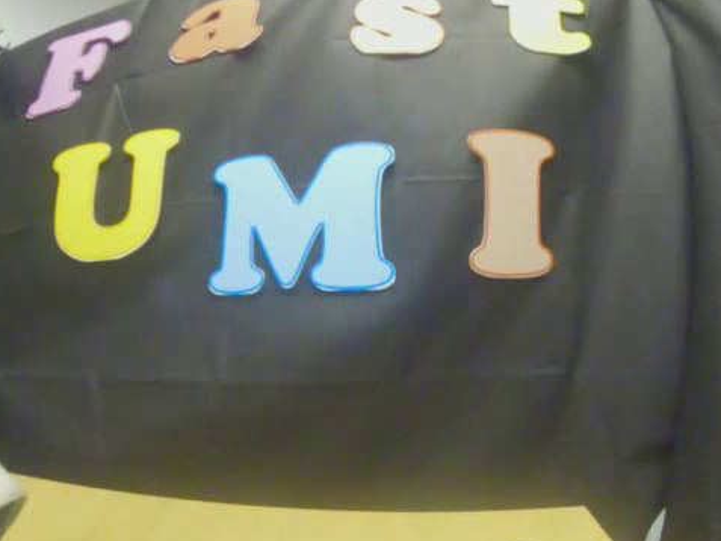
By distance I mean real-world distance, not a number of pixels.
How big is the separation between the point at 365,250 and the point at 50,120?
713mm

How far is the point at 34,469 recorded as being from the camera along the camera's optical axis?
786mm

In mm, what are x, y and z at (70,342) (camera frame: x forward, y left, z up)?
(794, 528, -107)

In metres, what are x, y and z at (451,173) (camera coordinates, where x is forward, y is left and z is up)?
(0.780, -0.139, 0.183)

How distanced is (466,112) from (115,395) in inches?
31.40

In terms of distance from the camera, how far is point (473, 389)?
0.76m

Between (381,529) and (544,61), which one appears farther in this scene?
(544,61)

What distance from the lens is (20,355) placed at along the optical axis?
0.80 meters

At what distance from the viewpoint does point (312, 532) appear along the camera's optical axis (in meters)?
0.57

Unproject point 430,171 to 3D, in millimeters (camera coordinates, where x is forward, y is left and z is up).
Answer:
(782, -106, 184)

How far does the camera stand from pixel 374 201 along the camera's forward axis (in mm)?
784

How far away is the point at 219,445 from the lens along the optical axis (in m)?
0.75

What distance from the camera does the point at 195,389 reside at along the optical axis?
2.521 ft

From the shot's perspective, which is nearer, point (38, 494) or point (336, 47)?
point (38, 494)

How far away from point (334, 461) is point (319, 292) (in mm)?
309

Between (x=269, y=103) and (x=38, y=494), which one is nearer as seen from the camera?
(x=38, y=494)

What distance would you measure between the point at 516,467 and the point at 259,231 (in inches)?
24.04

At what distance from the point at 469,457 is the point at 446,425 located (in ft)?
0.24

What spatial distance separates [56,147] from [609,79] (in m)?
1.00

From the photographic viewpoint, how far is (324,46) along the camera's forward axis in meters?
0.81

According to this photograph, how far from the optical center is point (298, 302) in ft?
2.54
